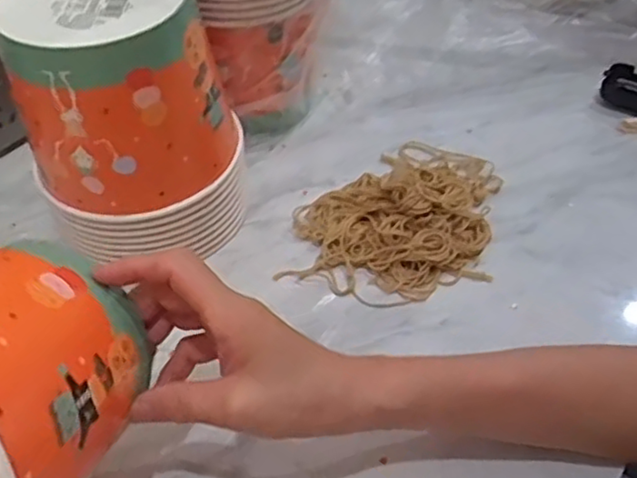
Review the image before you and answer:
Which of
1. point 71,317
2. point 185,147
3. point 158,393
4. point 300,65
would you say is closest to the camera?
point 71,317

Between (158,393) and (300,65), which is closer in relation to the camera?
(158,393)

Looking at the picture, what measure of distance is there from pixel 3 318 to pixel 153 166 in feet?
0.654

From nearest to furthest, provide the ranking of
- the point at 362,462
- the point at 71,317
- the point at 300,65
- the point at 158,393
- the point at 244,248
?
the point at 71,317 → the point at 158,393 → the point at 362,462 → the point at 244,248 → the point at 300,65

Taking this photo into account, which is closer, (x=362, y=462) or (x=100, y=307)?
(x=100, y=307)

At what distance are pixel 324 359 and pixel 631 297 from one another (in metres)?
0.285

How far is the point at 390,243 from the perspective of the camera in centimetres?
51.9

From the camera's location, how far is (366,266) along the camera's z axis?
0.524 meters

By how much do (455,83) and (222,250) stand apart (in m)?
0.315

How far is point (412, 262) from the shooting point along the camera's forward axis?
1.692 feet

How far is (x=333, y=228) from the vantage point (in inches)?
21.33

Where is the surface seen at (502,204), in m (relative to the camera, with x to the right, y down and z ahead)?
(0.164, -0.030, 0.568)

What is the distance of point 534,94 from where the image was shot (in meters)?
0.655

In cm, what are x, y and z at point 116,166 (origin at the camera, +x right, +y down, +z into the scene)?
(-13.9, -5.0, 45.7)

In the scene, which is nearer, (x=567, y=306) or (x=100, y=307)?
(x=100, y=307)

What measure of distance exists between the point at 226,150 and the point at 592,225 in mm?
316

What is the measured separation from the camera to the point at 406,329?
49.4 cm

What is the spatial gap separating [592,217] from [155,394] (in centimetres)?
39.6

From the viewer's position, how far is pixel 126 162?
456 millimetres

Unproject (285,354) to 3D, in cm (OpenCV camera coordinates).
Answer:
(-1.7, 6.2, 34.8)

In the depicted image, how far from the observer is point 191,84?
17.94 inches

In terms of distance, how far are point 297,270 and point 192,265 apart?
0.620 feet

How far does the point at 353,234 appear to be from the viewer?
53.3 cm
